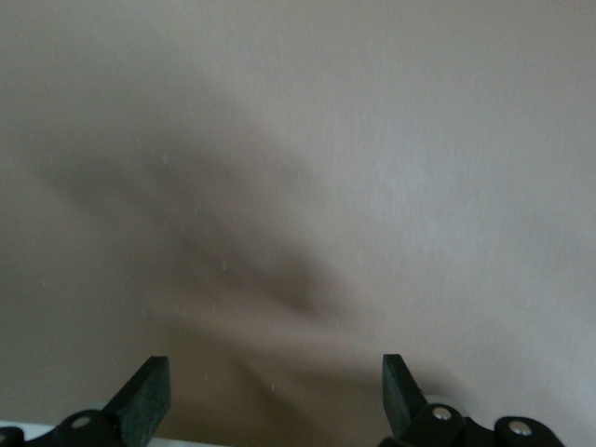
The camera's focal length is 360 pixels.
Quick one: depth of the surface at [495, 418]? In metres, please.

0.221 m.

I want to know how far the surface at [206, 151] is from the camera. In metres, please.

0.185 m.

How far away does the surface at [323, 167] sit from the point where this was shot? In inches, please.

7.4 in.

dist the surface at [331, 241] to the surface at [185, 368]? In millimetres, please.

112 mm.

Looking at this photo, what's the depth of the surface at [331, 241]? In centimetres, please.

19.6 cm.

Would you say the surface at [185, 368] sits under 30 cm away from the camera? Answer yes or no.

Yes.

